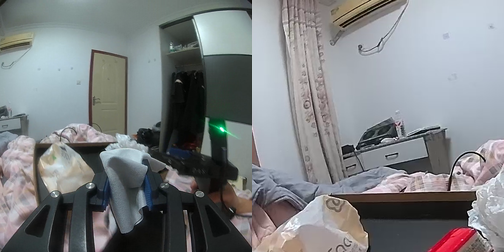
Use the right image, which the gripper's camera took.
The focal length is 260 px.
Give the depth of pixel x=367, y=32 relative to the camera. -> 263.7cm or so.
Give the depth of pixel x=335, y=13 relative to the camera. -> 266.3cm or so.
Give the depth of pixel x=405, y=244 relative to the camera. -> 27.6cm or so.
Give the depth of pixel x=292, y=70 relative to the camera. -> 211.7cm or so.
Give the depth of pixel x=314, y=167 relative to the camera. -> 202.3cm or so.
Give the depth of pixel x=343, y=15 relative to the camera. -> 260.9cm or so.
